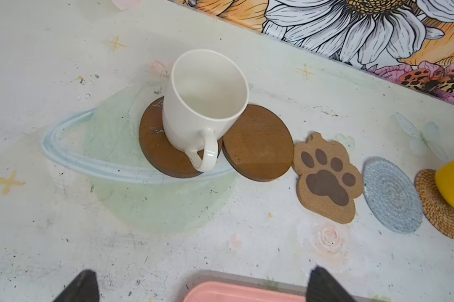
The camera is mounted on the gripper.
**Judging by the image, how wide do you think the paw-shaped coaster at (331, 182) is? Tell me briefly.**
Around 11.3 cm across.

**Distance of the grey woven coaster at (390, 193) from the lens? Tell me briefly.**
Depth: 43.2 cm.

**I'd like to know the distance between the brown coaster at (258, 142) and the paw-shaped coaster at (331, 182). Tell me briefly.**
I'd say 12.1 cm.

